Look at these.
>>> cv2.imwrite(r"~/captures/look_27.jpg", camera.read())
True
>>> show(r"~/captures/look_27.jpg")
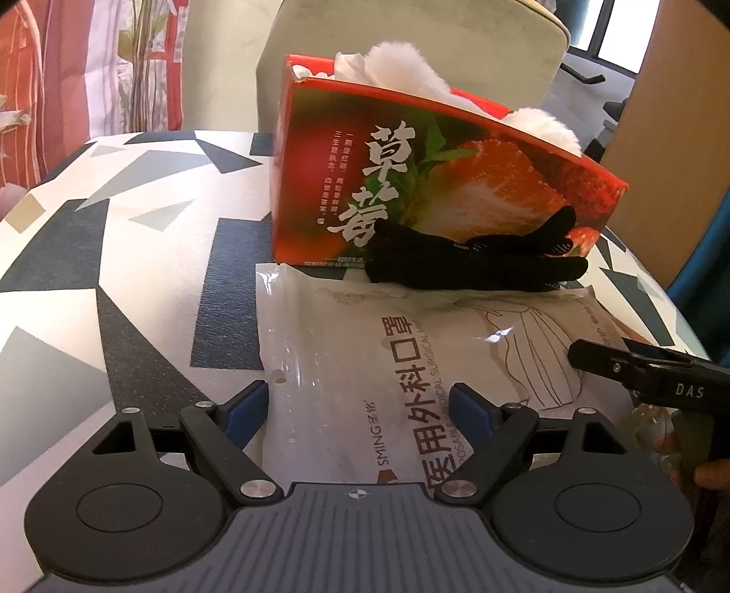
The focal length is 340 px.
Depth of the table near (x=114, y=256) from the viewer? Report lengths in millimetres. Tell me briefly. 187 millimeters, roughly.
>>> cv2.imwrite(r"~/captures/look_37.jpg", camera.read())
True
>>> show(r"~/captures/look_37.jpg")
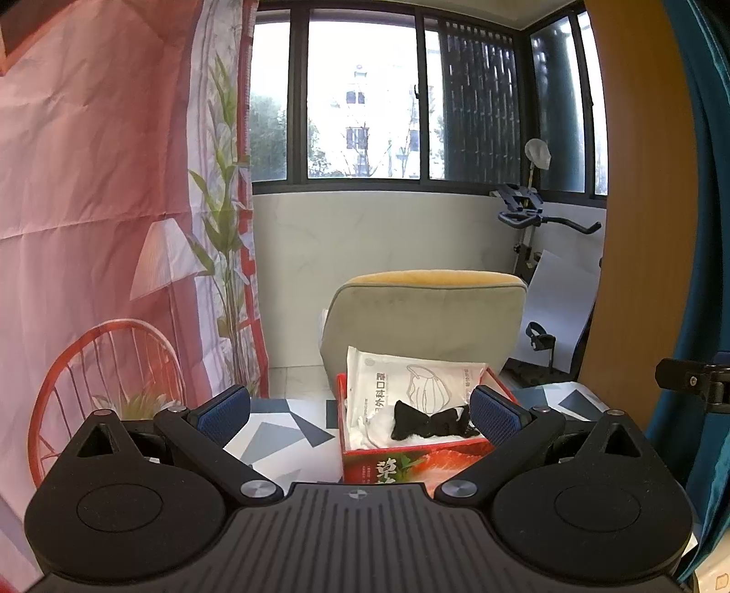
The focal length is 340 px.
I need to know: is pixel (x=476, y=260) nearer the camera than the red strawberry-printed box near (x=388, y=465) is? no
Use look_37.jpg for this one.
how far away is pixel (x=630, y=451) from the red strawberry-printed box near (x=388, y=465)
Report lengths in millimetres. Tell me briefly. Roughly 391 millimeters in a straight line.
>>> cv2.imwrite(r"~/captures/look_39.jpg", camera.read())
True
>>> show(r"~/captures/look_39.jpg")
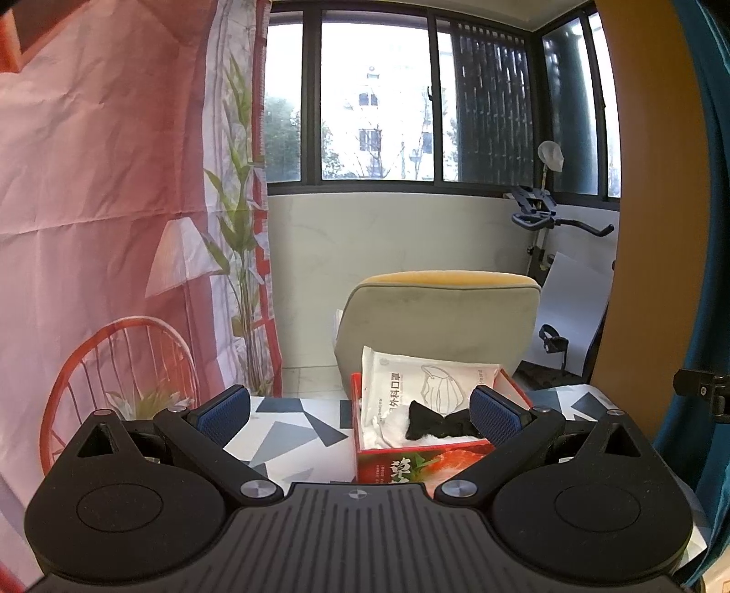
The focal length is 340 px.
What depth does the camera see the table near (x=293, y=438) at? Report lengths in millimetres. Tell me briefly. The depth is 595 millimeters.
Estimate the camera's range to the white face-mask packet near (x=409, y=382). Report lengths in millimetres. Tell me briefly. About 577 millimeters.
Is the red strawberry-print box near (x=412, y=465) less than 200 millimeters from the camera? no
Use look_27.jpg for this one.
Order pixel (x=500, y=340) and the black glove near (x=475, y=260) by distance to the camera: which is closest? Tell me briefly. Pixel (x=500, y=340) is nearer the lens.
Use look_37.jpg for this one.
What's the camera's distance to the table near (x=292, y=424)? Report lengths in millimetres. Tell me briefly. Its depth is about 634 millimeters.
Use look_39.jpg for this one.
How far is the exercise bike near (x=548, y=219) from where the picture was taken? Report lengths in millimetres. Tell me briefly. I'd say 1098 millimeters.
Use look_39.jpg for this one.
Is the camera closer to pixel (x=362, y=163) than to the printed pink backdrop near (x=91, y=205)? no
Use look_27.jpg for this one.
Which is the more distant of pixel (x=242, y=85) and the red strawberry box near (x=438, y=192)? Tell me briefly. It's pixel (x=242, y=85).
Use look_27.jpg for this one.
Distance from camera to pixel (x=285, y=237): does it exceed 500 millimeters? no
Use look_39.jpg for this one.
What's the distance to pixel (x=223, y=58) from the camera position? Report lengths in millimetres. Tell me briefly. About 614 millimeters.
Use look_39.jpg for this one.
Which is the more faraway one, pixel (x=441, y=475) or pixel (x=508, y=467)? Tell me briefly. It would be pixel (x=441, y=475).
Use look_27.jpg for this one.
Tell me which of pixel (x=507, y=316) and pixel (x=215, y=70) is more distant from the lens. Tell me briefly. Pixel (x=215, y=70) is further.
